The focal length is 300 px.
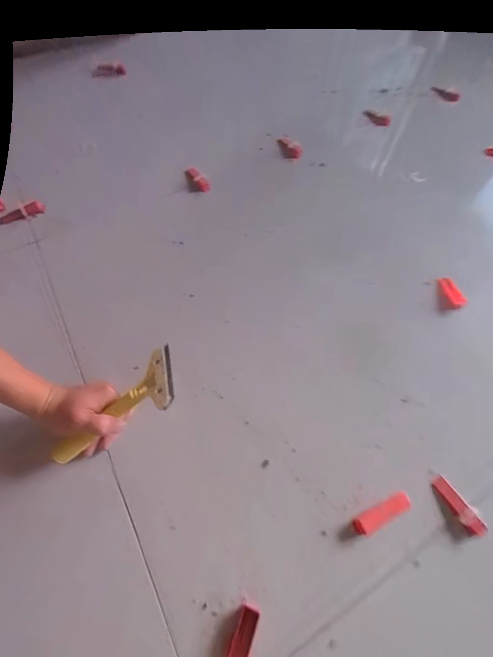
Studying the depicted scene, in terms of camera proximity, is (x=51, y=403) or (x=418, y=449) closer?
(x=51, y=403)

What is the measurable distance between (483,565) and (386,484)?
0.140m

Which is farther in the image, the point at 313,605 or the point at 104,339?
the point at 104,339

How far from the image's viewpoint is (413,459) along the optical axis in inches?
16.88

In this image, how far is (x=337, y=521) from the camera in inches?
15.42

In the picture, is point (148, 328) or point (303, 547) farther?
point (148, 328)

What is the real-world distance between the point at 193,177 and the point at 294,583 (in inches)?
28.22

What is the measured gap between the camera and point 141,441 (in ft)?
1.400

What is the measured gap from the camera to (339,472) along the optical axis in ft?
1.385

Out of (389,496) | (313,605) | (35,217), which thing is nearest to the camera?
(313,605)

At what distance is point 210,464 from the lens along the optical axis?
42.6 cm

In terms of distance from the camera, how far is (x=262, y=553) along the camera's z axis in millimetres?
391

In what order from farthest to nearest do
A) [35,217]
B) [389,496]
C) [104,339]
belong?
[104,339], [35,217], [389,496]

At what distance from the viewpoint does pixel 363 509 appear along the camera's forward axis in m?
0.398

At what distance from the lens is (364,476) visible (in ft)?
1.377

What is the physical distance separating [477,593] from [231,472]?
0.328 meters

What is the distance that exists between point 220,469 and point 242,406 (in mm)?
92

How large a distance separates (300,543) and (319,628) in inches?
3.26

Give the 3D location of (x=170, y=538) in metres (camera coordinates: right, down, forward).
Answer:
(-0.101, 0.280, 0.400)

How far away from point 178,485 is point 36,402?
0.704ft

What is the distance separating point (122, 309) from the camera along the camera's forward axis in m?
0.666

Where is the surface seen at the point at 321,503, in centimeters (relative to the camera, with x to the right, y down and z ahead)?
(10.0, 23.5, 40.3)

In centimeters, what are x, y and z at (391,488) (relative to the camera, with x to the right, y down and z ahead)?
(19.7, 21.7, 40.7)
